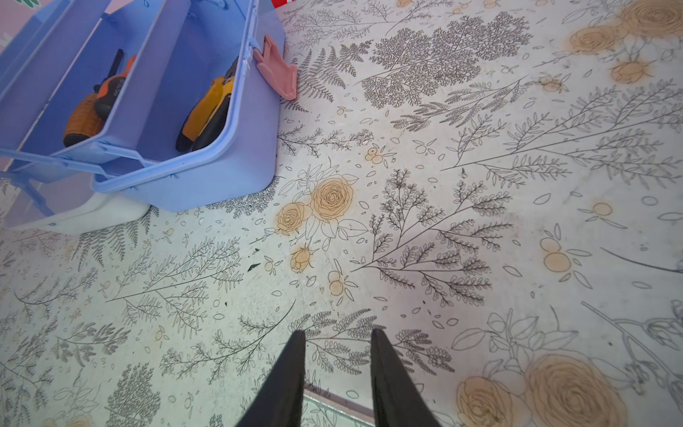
For this frame, decide whether the end effector is aligned with the pink latch located at (x=276, y=70) to within 50 millimetres. Reply YES or NO.
NO
